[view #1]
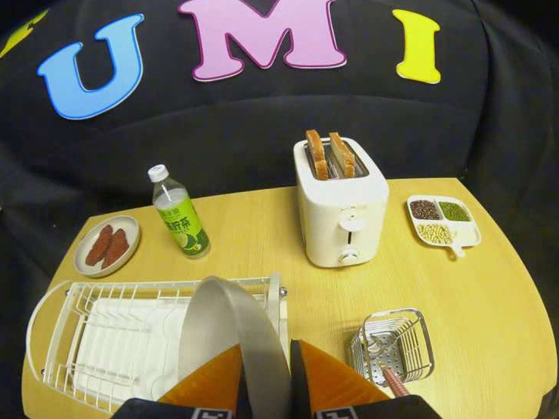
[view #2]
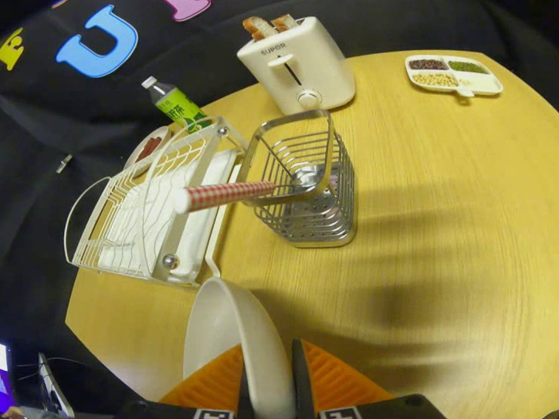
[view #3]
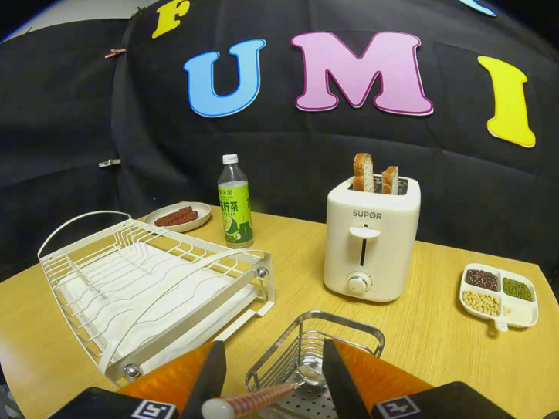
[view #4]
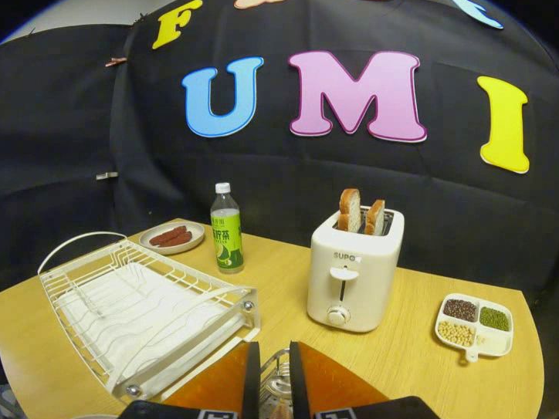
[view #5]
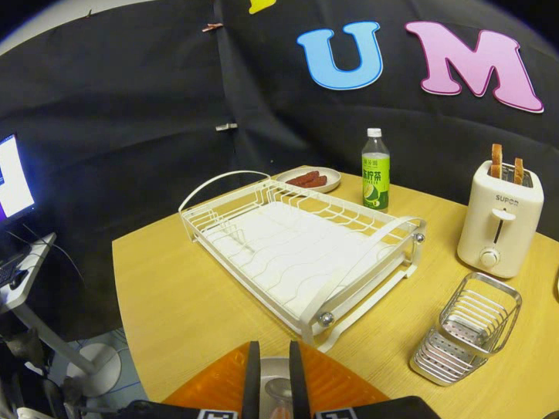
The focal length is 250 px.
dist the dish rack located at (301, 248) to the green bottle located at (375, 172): 23.1cm
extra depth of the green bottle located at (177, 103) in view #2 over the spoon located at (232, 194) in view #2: 28.5cm
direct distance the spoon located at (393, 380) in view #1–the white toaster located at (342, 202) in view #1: 23.8cm
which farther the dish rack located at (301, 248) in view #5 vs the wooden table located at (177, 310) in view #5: the dish rack
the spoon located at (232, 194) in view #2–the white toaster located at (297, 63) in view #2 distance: 25.5cm
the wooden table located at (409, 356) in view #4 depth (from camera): 25.7cm
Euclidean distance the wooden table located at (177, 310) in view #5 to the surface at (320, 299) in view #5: 25.3cm
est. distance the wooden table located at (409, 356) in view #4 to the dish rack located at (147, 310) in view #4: 42.8cm
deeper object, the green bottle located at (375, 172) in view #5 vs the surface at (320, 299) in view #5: the green bottle located at (375, 172) in view #5
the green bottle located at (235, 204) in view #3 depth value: 46.5cm
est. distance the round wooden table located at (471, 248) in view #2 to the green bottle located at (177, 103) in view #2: 52.5cm
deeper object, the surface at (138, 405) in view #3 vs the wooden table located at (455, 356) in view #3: the wooden table located at (455, 356) in view #3
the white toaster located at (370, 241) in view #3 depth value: 28.4cm
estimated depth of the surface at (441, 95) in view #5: 49.2cm
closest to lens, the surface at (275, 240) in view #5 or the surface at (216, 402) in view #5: the surface at (216, 402) in view #5
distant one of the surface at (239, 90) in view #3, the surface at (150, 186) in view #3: the surface at (150, 186) in view #3
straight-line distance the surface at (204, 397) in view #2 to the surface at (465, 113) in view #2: 39.5cm
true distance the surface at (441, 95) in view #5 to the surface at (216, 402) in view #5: 75.3cm
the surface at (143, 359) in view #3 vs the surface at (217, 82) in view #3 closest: the surface at (143, 359) in view #3
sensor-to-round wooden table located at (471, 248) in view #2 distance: 16.3cm
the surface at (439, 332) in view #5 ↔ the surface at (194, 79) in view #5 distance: 124.0cm
